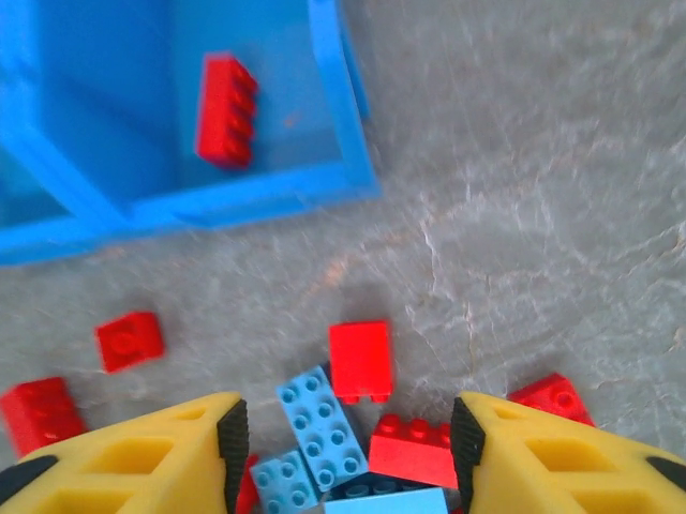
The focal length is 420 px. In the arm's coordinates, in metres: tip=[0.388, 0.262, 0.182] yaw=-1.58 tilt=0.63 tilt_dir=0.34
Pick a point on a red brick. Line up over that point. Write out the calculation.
Red brick: at (360, 361)
Where the gripper would land: (414, 347)
Gap right in the image ≈ -0.026 m
Gap up in the image ≈ -0.005 m
Image right, in the arm's axes = (cos(yaw), sin(yaw)) = (cos(-1.58), sin(-1.58)) = (-0.009, -1.000)
Image up, in the arm's axes = (-sin(yaw), cos(yaw)) = (1.000, -0.009)
Move = gap right × image right + gap up × image up = -0.026 × (-0.009, -1.000) + (-0.005) × (1.000, -0.009) = (-0.005, 0.026) m
Target = tip + move = (0.388, 0.262) + (-0.005, 0.026) = (0.383, 0.288) m
Length of the move = √((-0.005)² + 0.026²) = 0.026 m
Lined up already (within 0.02 m)? 0.026 ≥ 0.02, so no
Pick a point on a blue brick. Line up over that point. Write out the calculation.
Blue brick: at (323, 426)
Where the gripper would land: (414, 347)
Gap right in the image ≈ -0.051 m
Gap up in the image ≈ -0.043 m
Image right, in the arm's axes = (cos(yaw), sin(yaw)) = (cos(-1.58), sin(-1.58)) = (-0.009, -1.000)
Image up, in the arm's axes = (-sin(yaw), cos(yaw)) = (1.000, -0.009)
Move = gap right × image right + gap up × image up = -0.051 × (-0.009, -1.000) + (-0.043) × (1.000, -0.009) = (-0.043, 0.051) m
Target = tip + move = (0.388, 0.262) + (-0.043, 0.051) = (0.345, 0.313) m
Length of the move = √((-0.043)² + 0.051²) = 0.067 m
Lined up already (within 0.02 m)? 0.067 ≥ 0.02, so no
